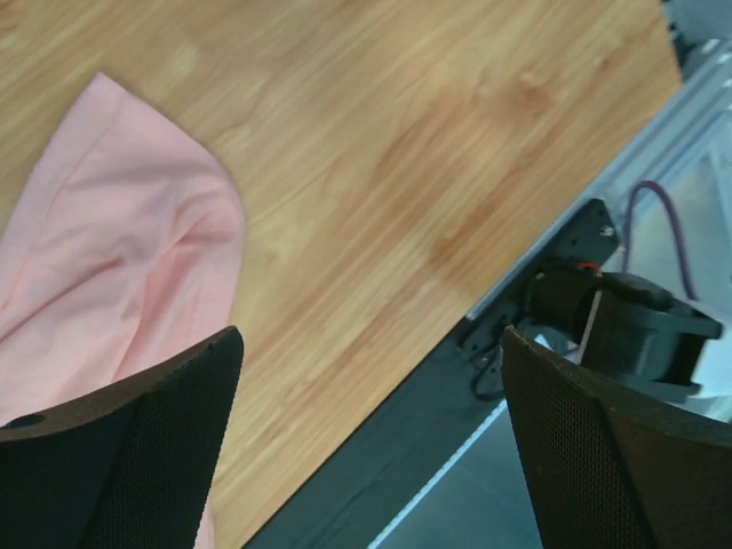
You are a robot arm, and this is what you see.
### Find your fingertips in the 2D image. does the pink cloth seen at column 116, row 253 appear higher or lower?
higher

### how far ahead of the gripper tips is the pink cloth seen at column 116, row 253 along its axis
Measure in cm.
10.5

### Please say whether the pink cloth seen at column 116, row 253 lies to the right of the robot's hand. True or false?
false

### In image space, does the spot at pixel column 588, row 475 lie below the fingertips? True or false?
true

